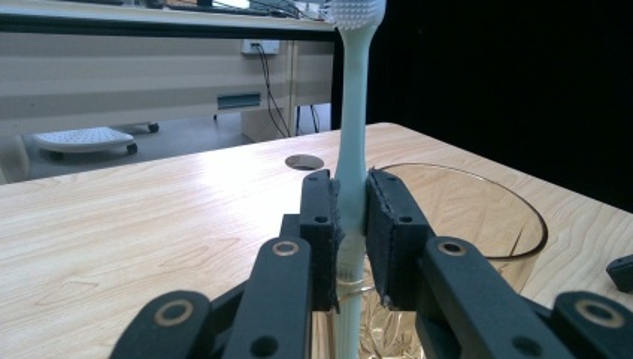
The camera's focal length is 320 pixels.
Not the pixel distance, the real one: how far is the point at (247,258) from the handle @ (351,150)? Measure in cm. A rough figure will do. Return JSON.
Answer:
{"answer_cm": 17}
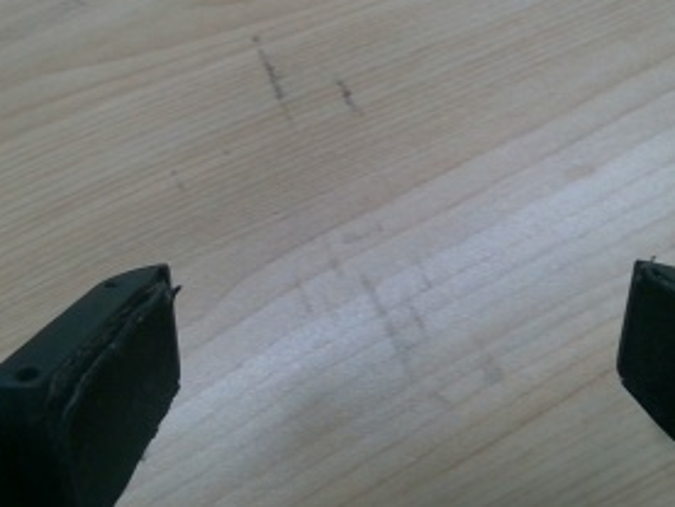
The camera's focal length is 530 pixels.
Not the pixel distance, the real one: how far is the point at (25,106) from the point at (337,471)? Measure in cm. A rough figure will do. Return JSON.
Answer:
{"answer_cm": 16}
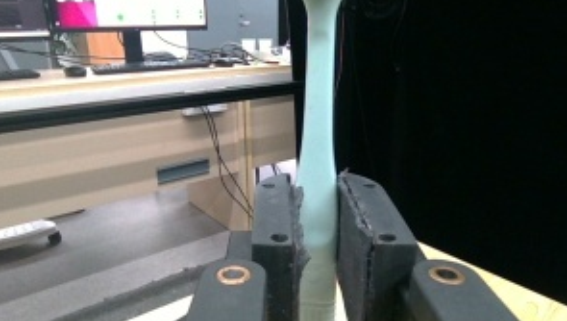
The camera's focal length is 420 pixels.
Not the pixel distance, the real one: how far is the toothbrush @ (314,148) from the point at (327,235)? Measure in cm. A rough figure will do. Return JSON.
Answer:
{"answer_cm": 2}
